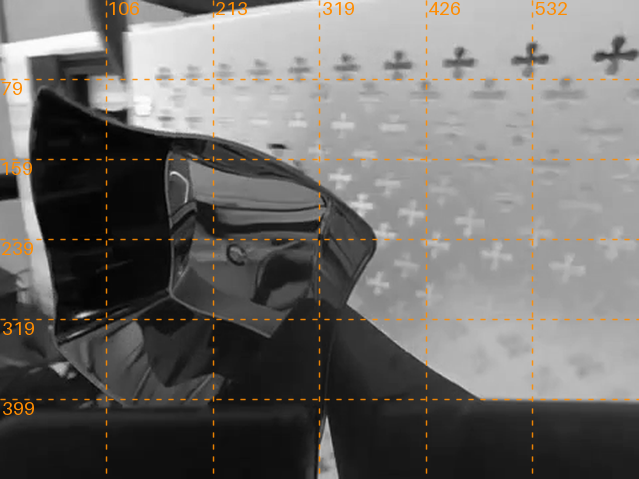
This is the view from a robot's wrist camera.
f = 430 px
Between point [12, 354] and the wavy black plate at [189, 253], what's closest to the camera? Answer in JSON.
{"answer": "wavy black plate at [189, 253]"}

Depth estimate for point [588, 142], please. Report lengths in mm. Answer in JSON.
{"answer_mm": 102}

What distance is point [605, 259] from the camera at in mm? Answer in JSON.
{"answer_mm": 106}

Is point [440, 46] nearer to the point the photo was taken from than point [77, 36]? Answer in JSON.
{"answer": true}

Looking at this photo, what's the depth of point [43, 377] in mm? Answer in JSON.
{"answer_mm": 469}

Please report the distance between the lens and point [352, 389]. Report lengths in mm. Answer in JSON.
{"answer_mm": 76}

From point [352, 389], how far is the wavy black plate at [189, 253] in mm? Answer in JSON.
{"answer_mm": 80}

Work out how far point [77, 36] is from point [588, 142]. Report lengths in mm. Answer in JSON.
{"answer_mm": 465}

